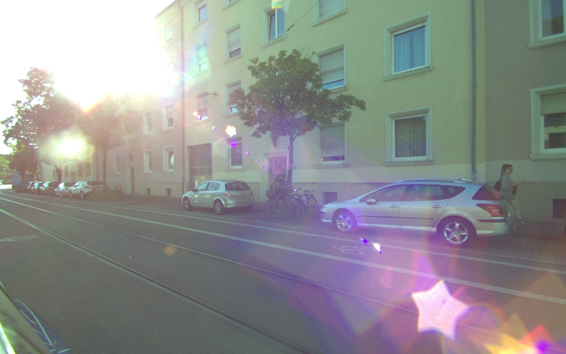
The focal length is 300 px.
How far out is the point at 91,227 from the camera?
10.0 metres

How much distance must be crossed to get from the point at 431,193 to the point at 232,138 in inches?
494

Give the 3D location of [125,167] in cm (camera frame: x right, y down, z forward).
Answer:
(-1460, -90, 2761)

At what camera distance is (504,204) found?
6.26 m

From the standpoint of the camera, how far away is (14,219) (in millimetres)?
12335

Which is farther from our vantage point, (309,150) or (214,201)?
(309,150)

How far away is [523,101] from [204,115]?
16436 mm

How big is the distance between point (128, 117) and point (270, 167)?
1400 centimetres

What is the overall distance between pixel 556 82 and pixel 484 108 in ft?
5.64

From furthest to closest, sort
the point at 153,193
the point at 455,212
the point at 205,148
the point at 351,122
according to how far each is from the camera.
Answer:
the point at 153,193 → the point at 205,148 → the point at 351,122 → the point at 455,212

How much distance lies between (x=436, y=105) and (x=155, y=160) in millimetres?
20441

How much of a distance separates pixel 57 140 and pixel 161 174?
50.8 feet

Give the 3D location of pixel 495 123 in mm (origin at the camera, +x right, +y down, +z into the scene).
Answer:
(6492, -1580, 9281)

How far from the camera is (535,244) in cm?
680

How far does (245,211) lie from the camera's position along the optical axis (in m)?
13.6

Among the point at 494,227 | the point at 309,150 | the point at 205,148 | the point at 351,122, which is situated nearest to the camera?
the point at 494,227

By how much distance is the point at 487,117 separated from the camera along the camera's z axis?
9.44m

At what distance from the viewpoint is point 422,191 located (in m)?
7.13

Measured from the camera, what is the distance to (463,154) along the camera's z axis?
32.4 feet

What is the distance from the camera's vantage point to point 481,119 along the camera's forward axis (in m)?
9.51

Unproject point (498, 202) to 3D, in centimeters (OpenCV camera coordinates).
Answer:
(449, 52, 635)

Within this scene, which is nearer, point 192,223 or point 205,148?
point 192,223
